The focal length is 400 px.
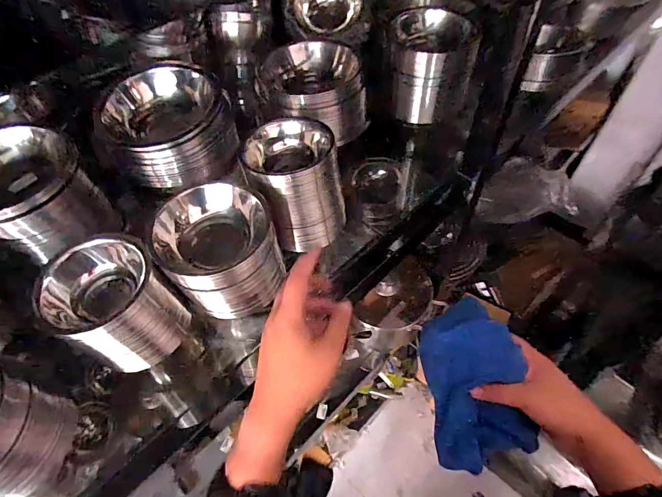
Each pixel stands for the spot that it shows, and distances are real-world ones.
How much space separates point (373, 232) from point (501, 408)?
582mm

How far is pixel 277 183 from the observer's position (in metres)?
0.489

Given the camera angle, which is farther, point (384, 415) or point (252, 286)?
point (384, 415)

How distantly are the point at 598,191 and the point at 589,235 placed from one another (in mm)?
594

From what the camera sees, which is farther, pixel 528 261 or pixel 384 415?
pixel 384 415

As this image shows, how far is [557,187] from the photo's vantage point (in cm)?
113.3

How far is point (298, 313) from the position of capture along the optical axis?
35.6 cm

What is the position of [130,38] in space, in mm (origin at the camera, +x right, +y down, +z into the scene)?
(-338, -353, 652)

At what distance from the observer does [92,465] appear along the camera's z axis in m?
0.775

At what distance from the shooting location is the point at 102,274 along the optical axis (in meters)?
0.420

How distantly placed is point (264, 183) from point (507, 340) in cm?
33.1

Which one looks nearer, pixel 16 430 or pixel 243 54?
pixel 16 430

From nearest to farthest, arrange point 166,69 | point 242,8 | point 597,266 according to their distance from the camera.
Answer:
point 166,69
point 242,8
point 597,266

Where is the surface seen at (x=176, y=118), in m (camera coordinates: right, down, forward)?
(-0.230, -0.193, 0.581)

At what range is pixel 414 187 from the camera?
0.890 m

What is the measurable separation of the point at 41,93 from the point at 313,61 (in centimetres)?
45.8

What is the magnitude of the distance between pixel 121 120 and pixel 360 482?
133.2 centimetres

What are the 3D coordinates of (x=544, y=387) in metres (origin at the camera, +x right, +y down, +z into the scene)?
(0.220, 0.143, 0.417)

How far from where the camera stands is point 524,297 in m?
1.296

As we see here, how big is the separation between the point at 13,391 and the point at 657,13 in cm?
176.2

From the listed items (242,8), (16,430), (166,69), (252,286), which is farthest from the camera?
(242,8)

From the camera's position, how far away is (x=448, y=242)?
930 millimetres

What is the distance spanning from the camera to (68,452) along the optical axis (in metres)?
0.749
